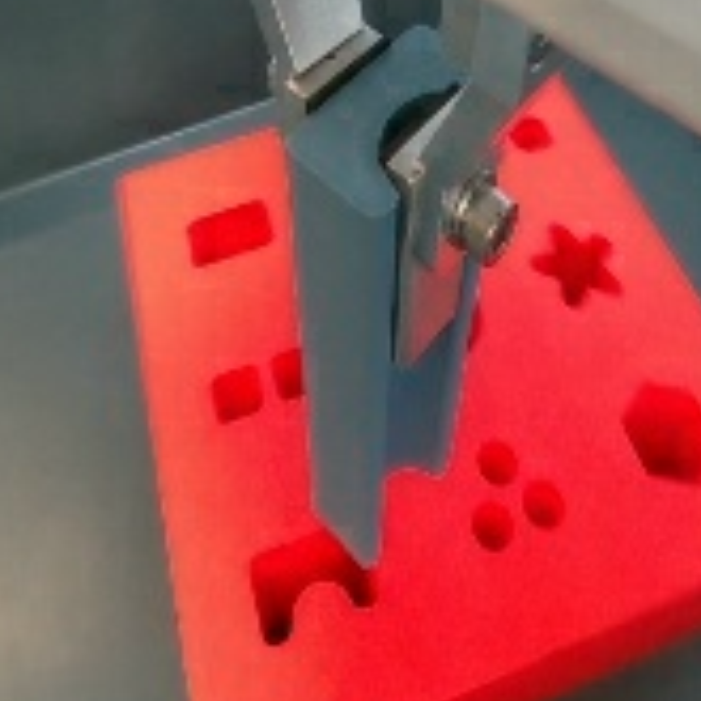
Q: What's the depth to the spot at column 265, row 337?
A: 27.5 centimetres
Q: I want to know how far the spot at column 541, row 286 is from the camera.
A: 28.7 centimetres
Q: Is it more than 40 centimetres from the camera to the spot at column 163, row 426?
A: no
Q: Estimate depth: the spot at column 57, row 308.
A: 35.3 centimetres
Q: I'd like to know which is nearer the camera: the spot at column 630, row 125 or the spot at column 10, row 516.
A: the spot at column 10, row 516
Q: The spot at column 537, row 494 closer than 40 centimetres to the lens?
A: yes
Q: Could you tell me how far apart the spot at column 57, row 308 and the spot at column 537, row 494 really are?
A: 25.7 centimetres
